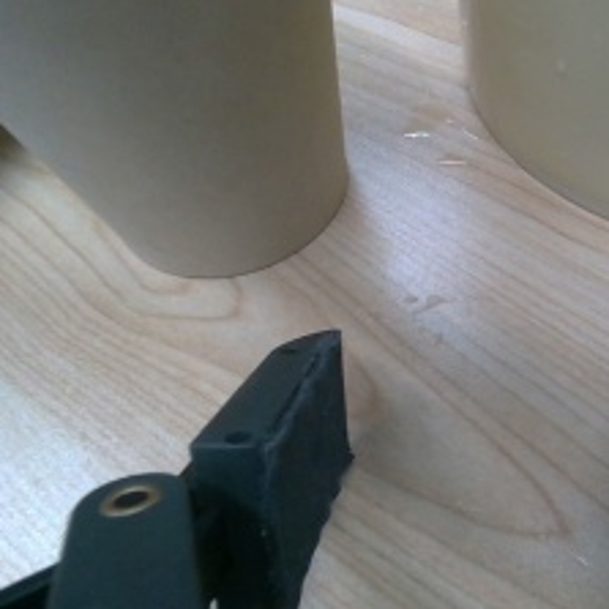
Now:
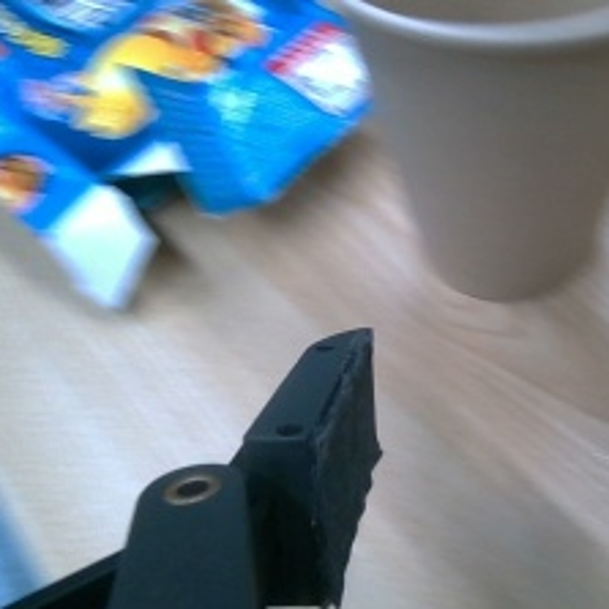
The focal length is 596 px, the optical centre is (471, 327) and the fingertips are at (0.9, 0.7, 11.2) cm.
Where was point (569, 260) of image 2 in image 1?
[314, 220]
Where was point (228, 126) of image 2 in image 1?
out of view
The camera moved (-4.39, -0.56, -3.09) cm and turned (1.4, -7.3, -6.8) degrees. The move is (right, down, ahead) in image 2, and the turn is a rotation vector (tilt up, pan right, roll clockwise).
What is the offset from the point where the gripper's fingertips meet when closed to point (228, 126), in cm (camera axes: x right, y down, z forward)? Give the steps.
Match in image 1: out of view, so can't triangulate
Depth by eye: about 16.8 cm
Right of the camera = (x - centre x) * depth / focal length = (228 - 471) * 16.8 / 596 = -6.8 cm
Down from the camera = (y - centre y) * depth / focal length = (126 - 327) * 16.8 / 596 = -5.7 cm
Offset = (right, down, depth) - fingertips = (-6.8, -5.7, 16.8) - (0.9, 0.7, 11.2) = (-7.7, -6.4, 5.6) cm
Between the fingers? no
